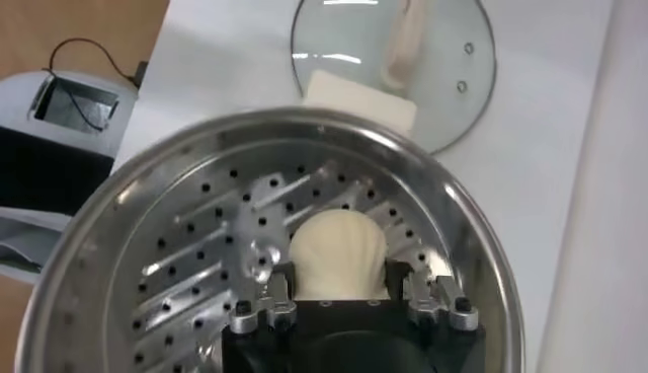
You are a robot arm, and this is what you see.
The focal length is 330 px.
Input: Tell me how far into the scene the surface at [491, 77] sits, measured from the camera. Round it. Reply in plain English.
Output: Approximately 45 centimetres.
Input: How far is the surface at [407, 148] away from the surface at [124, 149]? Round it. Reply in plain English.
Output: I get 36 centimetres.
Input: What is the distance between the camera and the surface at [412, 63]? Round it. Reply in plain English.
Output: 40 centimetres, roughly.
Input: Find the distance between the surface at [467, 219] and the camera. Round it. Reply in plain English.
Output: 23 centimetres or so.
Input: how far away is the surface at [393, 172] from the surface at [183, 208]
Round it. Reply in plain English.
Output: Somewhere around 17 centimetres.
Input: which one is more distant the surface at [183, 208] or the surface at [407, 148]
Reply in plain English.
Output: The farther one is the surface at [183, 208].
